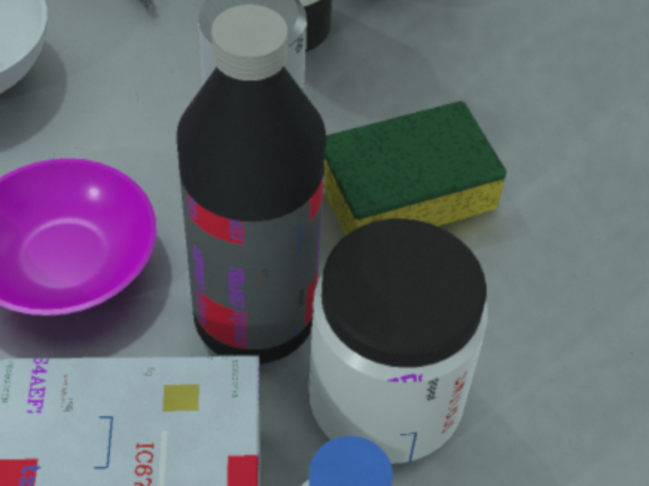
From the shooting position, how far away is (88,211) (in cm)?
64.9

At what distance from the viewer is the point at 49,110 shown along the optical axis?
2.298ft

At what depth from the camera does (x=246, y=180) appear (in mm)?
484

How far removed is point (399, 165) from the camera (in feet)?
2.101

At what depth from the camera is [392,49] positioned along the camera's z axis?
2.439ft

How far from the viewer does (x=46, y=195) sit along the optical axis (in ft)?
2.126

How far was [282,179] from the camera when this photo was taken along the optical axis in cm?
48.7

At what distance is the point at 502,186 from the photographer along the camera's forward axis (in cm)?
65.0

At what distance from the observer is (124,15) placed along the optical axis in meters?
0.752
